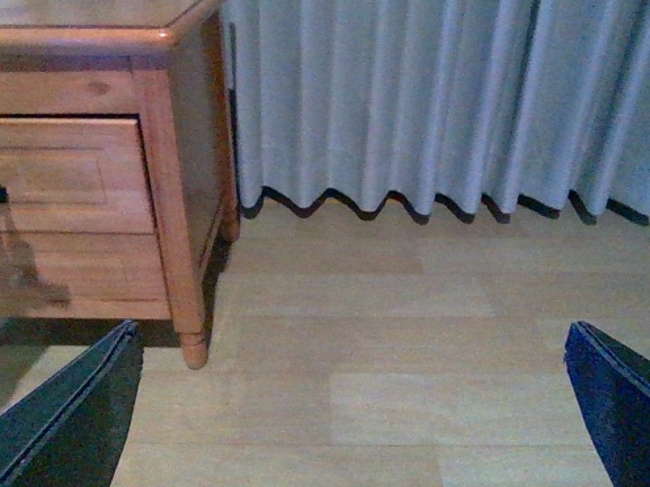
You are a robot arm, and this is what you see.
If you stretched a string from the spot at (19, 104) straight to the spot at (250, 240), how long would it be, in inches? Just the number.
25
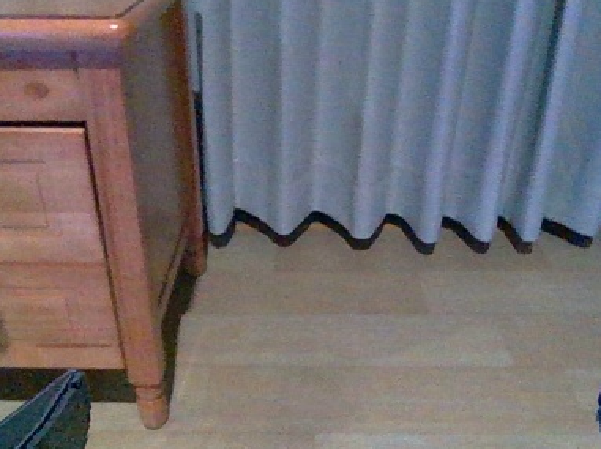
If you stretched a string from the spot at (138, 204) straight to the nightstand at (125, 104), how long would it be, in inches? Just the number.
4
